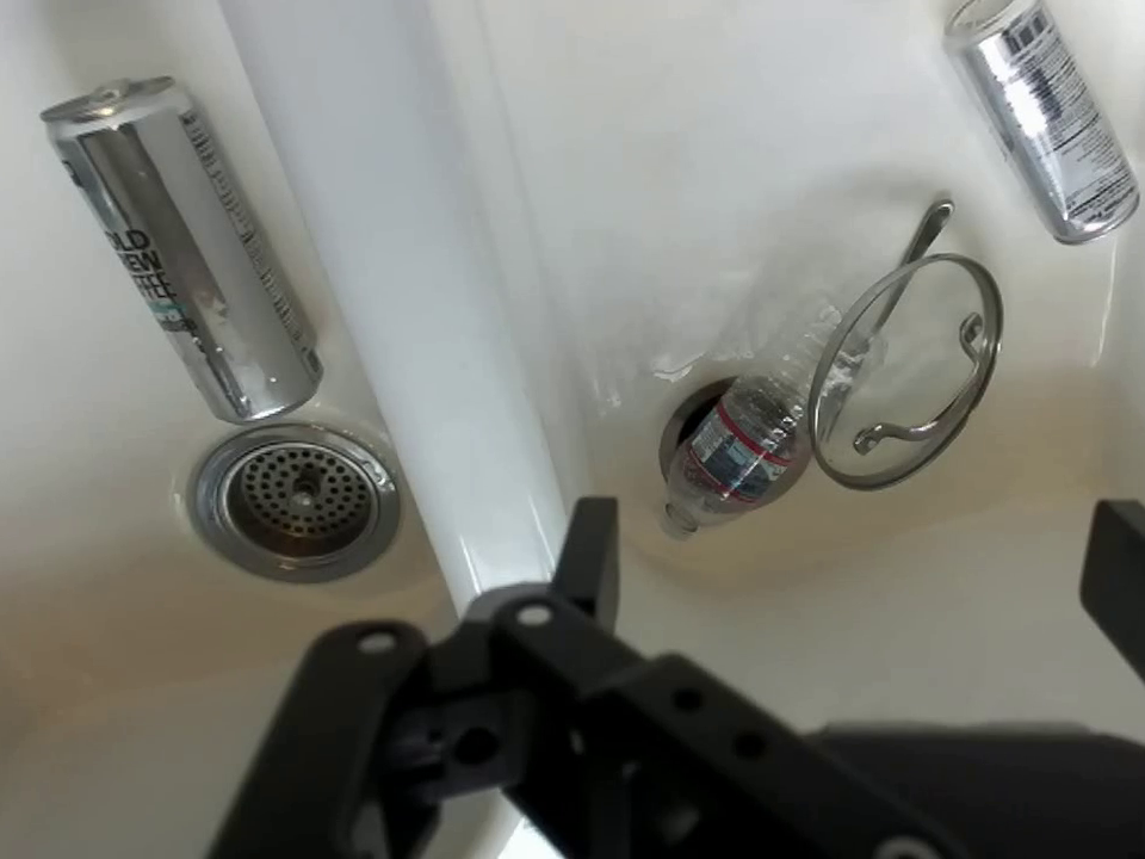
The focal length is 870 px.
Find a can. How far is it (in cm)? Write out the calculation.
Location: (131, 138)
Edge pixels: (132, 280), (248, 213)
Size in the image = sqrt((248 - 132)**2 + (280 - 213)**2) = 134 px
Physical size ~ 5.9 cm
Distance from the camera = focal length * physical size / size in the image = 870 * 5.9 / 134 = 38.3 cm
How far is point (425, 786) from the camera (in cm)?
11.3
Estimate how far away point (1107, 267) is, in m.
0.50
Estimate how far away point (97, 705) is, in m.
0.56
